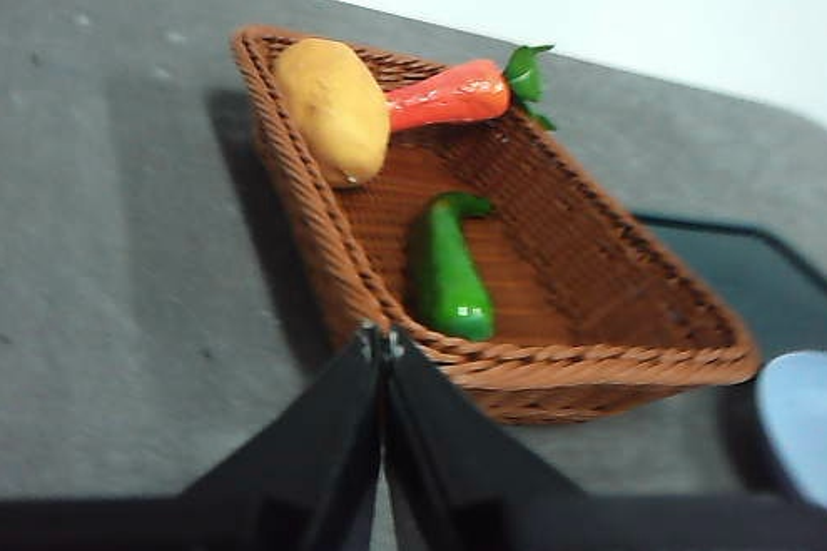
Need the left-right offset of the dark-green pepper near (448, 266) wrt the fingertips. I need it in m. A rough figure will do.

Best guess: 0.03 meters to the right.

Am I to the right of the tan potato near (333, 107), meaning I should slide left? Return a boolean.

true

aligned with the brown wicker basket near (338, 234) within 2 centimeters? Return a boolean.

false

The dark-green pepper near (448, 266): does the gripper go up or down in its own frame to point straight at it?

In the gripper's frame, the vertical direction toward the dark-green pepper near (448, 266) is down.

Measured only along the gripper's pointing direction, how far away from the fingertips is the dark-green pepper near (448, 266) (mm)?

Estimated 193 millimeters.

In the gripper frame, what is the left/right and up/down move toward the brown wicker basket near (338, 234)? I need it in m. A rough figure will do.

You'd move 0.02 meters to the left and 0.04 meters down.

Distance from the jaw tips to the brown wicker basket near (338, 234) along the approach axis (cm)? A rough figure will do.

Around 15 centimeters forward.

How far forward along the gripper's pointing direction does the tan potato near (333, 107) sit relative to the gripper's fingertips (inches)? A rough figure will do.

That'd be 11 inches.

